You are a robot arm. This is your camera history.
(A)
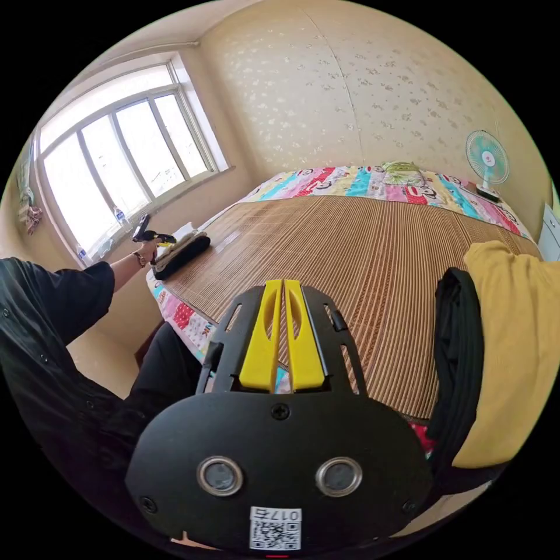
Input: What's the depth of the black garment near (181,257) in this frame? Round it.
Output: around 34 inches
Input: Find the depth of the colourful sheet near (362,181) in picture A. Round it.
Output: around 42 inches
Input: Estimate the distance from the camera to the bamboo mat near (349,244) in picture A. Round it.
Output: around 23 inches
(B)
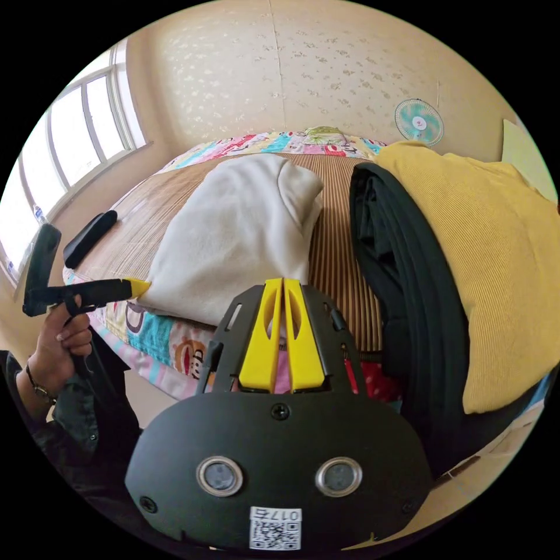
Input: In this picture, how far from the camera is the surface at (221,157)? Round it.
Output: around 34 inches
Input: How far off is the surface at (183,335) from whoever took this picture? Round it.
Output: around 9 inches
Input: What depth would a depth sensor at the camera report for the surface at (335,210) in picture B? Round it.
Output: around 15 inches
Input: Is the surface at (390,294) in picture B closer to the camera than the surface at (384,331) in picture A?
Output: yes
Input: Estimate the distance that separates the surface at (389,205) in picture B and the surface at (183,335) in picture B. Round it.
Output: around 14 inches
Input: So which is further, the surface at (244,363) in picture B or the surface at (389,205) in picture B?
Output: the surface at (389,205) in picture B
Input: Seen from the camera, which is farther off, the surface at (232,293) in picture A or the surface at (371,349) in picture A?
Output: the surface at (232,293) in picture A
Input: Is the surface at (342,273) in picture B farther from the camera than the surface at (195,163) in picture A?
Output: no
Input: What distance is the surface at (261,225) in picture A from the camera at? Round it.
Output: around 36 inches
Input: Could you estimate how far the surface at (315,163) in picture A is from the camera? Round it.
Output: around 64 inches
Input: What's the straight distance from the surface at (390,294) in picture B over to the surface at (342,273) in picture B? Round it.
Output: around 4 inches
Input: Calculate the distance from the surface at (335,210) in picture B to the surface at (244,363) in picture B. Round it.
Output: around 17 inches
